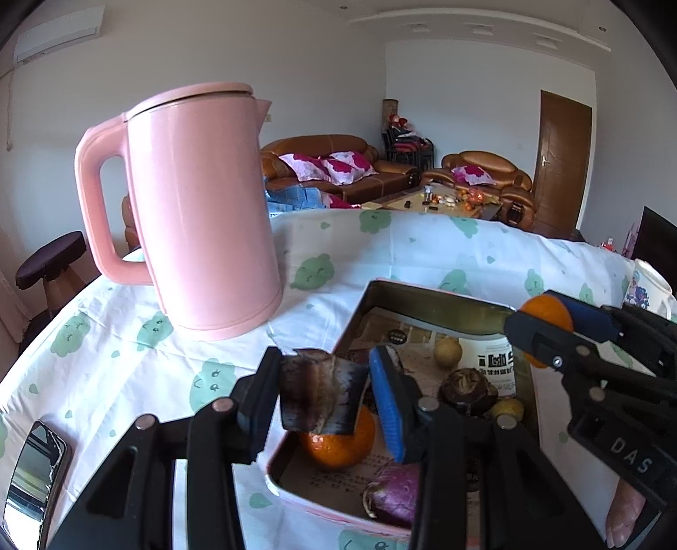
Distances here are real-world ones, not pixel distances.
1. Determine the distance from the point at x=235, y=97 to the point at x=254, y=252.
5.6 in
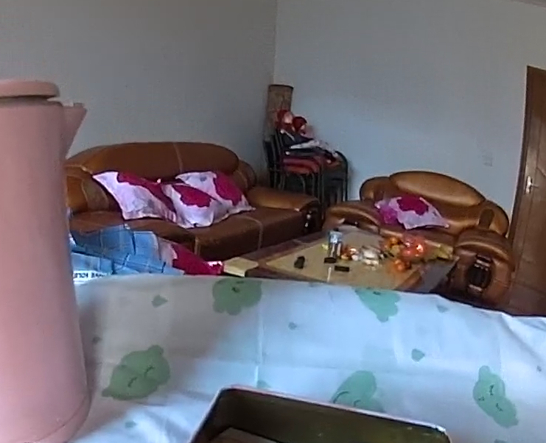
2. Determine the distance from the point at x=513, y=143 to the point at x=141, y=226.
139.0 in
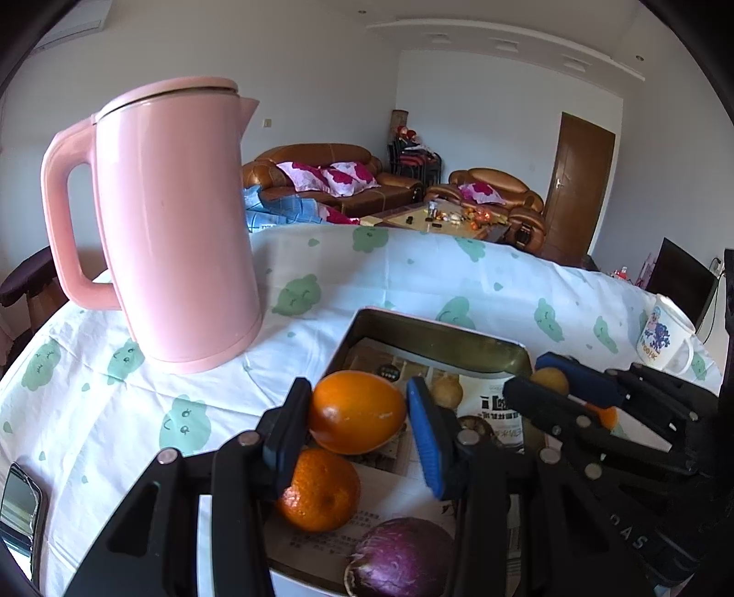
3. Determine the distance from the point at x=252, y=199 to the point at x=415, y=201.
103.2 in
